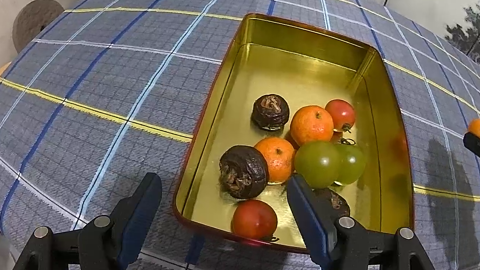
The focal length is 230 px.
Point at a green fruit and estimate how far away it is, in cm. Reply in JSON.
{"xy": [318, 162], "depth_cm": 14.4}
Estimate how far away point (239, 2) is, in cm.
36.6
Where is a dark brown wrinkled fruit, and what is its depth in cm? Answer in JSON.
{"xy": [243, 166], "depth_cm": 14.7}
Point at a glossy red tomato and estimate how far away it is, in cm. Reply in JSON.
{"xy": [253, 218], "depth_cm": 13.6}
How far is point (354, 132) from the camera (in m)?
0.210
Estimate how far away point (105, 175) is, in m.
0.177
